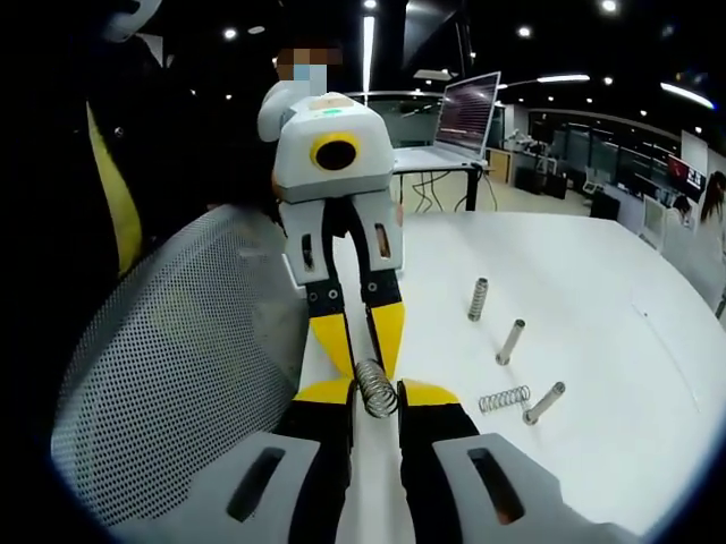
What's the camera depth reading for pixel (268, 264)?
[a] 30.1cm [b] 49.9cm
[a] 30.1cm
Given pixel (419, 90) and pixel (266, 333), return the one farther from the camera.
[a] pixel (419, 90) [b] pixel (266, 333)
[a] pixel (419, 90)
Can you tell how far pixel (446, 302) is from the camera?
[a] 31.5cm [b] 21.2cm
[a] 31.5cm
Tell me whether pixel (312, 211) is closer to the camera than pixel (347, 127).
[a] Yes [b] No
[b] No
